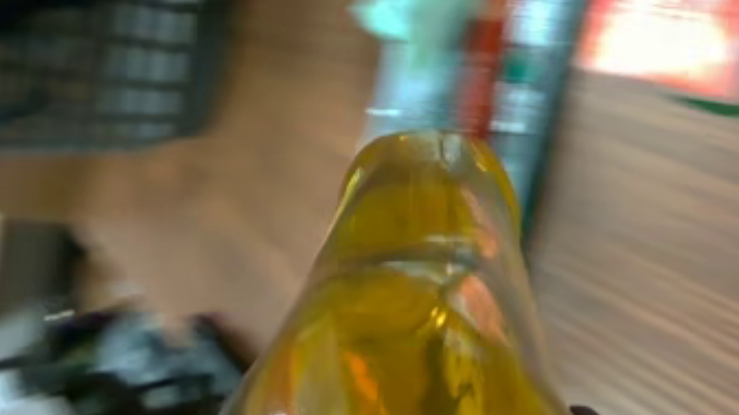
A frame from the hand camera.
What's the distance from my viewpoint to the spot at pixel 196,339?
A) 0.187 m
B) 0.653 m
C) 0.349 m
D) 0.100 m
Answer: B
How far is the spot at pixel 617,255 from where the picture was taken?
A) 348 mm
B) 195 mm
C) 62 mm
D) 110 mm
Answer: A
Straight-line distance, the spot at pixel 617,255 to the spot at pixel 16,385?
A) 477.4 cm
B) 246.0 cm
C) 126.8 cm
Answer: B
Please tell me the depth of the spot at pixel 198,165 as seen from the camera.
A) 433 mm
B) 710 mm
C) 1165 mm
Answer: B
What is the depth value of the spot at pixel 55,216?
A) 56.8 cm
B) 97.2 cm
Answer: B
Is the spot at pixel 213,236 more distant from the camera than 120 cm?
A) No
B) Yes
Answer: A
